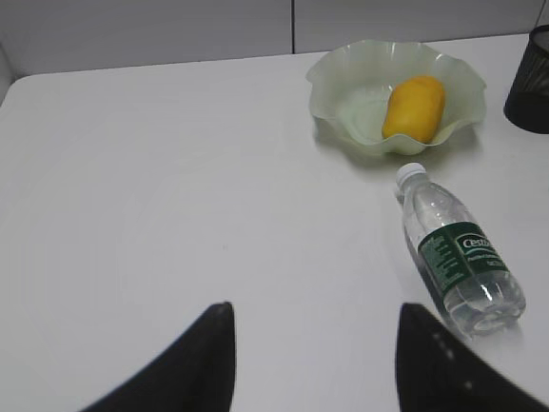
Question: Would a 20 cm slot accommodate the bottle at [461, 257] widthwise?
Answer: Yes

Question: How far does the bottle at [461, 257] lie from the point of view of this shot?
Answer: Somewhere near 15 in.

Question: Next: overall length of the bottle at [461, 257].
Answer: That's around 7 in.

